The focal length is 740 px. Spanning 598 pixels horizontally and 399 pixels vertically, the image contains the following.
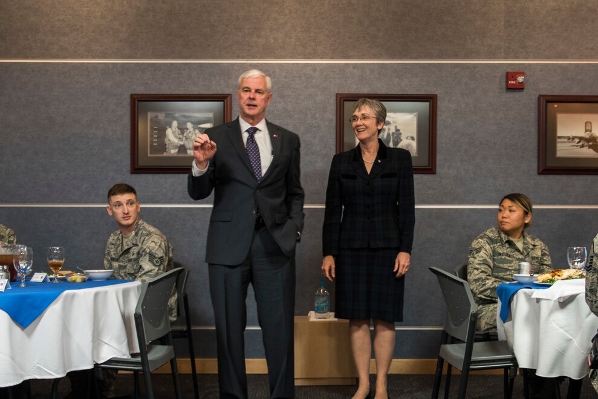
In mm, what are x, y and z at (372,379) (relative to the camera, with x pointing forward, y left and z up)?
(5183, -518, -1273)

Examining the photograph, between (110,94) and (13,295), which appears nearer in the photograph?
(13,295)

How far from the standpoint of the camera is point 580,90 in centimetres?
545

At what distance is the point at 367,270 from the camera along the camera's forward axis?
4445 mm

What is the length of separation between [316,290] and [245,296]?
1.59m

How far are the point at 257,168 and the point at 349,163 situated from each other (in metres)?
0.79

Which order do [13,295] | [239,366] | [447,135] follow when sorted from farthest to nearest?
[447,135], [239,366], [13,295]

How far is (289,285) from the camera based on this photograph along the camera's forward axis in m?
3.99

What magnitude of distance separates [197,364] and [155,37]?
8.04 feet

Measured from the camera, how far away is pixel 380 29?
549cm

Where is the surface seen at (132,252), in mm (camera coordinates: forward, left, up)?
(4458, 999, -321)

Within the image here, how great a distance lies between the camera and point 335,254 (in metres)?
4.53

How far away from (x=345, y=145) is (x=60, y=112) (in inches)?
83.5

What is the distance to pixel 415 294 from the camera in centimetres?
542

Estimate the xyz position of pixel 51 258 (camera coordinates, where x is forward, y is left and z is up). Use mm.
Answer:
(3698, 1231, -296)

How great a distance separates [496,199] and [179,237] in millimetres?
2350

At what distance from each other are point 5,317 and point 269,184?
1500 mm

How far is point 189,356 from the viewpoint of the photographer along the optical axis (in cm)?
506

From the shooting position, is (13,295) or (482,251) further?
(482,251)

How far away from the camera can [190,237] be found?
5.46 metres

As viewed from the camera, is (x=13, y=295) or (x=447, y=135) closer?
(x=13, y=295)

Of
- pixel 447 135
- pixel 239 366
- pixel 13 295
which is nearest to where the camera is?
pixel 13 295

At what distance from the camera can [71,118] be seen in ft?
18.1
